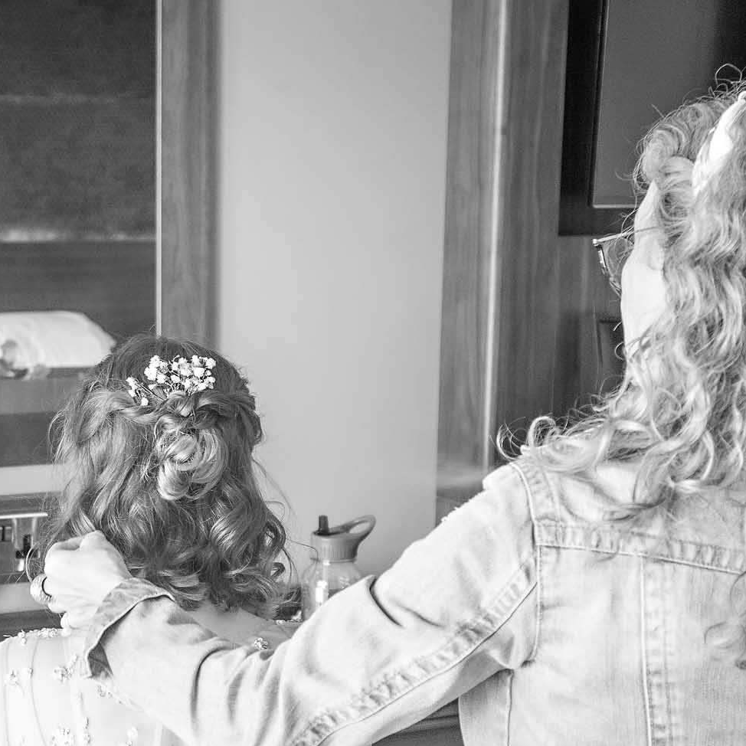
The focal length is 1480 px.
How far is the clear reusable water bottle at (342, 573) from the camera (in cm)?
240.0
